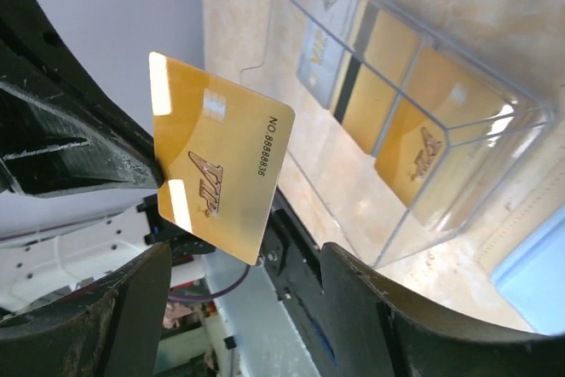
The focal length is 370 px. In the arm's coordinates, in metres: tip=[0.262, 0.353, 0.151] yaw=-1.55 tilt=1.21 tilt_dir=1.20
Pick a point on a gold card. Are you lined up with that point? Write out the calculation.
Gold card: pixel (221, 126)
Where the gripper would land if it went straight down: (482, 192)
Gap right in the image: about -0.007 m
Gap up in the image: about 0.049 m
Image right, in the arm's axes = (cos(yaw), sin(yaw)) = (cos(-1.55), sin(-1.55)) = (0.021, -1.000)
Image up, in the arm's axes = (-sin(yaw), cos(yaw)) = (1.000, 0.021)
Move = gap right * image right + gap up * image up = -0.007 * (0.021, -1.000) + 0.049 * (1.000, 0.021) = (0.049, 0.008) m
Goal = tip + move = (0.262, 0.353) + (0.049, 0.008) = (0.311, 0.361) m
Length of the move = sqrt(0.049^2 + 0.008^2) = 0.050 m
Lined up (within 0.02 m)? 0.050 >= 0.02, so no
